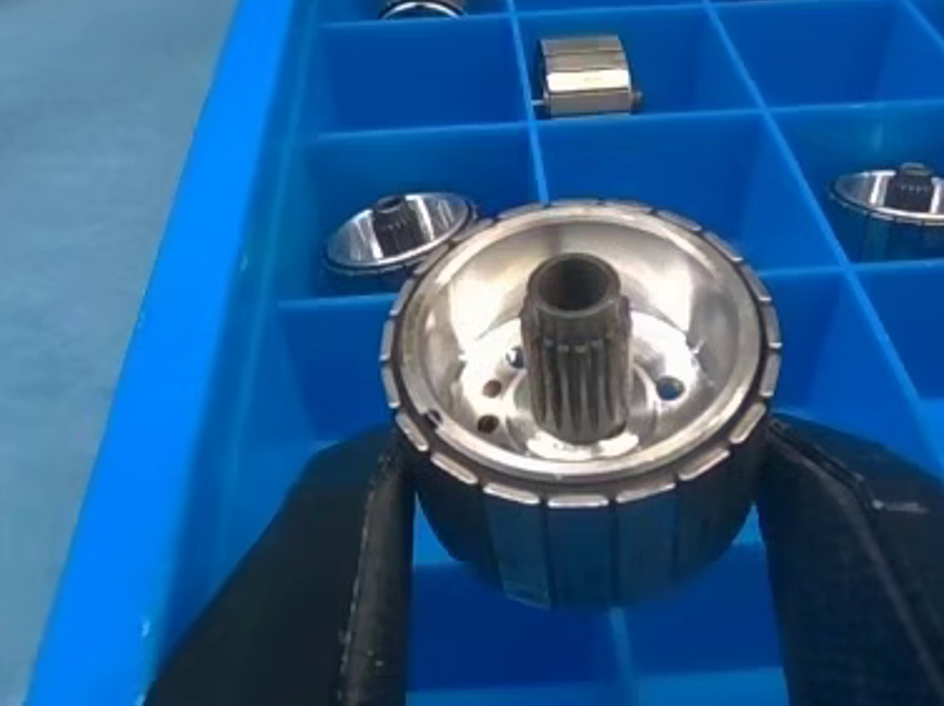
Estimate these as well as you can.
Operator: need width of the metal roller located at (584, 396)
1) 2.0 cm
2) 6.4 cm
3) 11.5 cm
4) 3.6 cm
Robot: 4
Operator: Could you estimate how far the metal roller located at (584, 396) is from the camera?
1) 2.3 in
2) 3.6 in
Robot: 2
